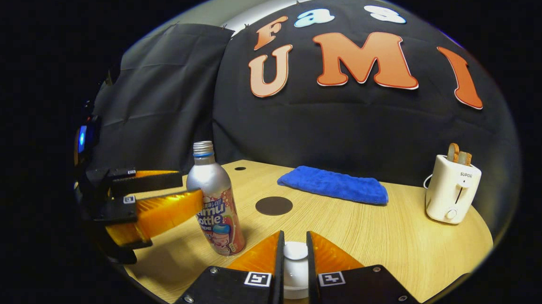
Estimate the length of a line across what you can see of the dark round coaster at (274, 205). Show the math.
Actual size ≈ 9.7 cm
Opposite edges: (255, 205), (292, 205)
Apparent size = 292 - 255 = 37 px
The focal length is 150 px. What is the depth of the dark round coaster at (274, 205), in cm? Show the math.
Depth = focal length · actual size / apparent size = 150 · 9.7 / 37 = 39.3 cm
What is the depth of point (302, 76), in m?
0.515
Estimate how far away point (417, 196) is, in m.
0.363
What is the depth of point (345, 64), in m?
0.393
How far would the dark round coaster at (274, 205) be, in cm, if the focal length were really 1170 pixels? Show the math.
Depth = focal length · actual size / apparent size = 1170 · 9.7 / 37 = 306.7 cm
